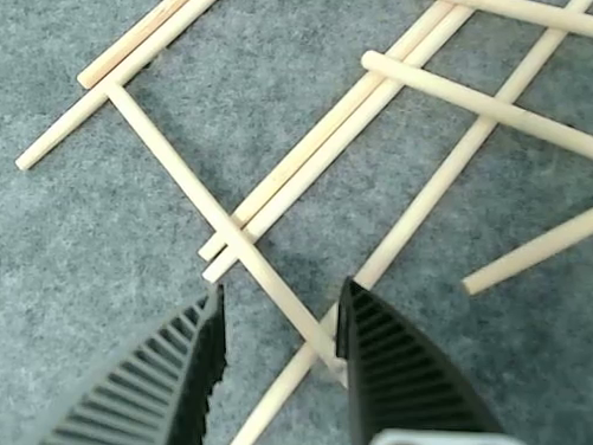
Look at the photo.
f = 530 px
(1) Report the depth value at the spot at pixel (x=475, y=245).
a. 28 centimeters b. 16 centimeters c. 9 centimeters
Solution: b
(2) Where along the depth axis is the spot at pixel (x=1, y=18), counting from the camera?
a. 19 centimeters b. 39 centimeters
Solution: a
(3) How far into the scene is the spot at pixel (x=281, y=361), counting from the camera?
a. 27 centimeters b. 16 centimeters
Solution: b
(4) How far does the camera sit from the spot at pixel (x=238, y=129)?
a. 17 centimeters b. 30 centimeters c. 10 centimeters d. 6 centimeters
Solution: a
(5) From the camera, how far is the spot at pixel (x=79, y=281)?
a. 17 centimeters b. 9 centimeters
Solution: a
